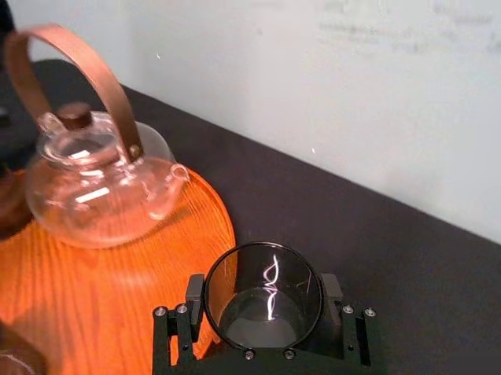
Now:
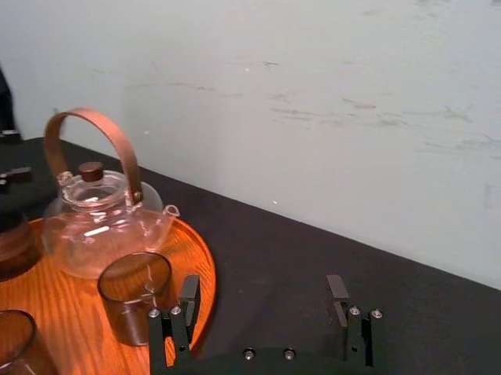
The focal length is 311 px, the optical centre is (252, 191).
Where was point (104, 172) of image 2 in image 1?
[96, 115]
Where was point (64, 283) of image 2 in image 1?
[60, 251]
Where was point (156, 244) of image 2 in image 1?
[162, 210]
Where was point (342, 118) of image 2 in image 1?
[426, 39]
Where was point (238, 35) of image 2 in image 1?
out of view
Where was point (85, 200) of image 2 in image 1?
[71, 155]
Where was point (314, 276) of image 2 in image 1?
[360, 256]
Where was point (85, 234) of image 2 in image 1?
[76, 199]
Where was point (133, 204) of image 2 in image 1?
[130, 161]
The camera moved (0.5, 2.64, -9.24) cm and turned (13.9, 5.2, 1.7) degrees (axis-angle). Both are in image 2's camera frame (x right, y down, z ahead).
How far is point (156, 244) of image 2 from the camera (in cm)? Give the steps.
In image 1: (162, 210)
Lens distortion: small
With the camera's turn undone = (162, 210) rotated by (-13.9, -5.2, -1.7) degrees = (127, 294)
Shift in y = 294 − 244 = 50 px
Pixels from centre = 294 − 191 = 103 px
Depth = (focal length × move down − pixels from centre × move ahead) / shift = (311 × 2.64 − 103 × (-9.24)) / 50 = (821.04 − (-951.72)) / 50 = 1772.76 / 50 = 35.5 cm
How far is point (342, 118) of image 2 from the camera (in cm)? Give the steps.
In image 1: (426, 39)
Lens distortion: small
With the camera's turn undone = (426, 39) rotated by (-13.9, -5.2, -1.7) degrees = (376, 124)
Shift in x = 376 − 342 = 34 px
Pixels from centre = 376 − 252 = 124 px
Depth = (focal length × move right − pixels from centre × move ahead) / shift = (311 × 0.5 − 124 × (-9.24)) / 34 = (155.5 − (-1145.76)) / 34 = 1301.26 / 34 = 38.3 cm
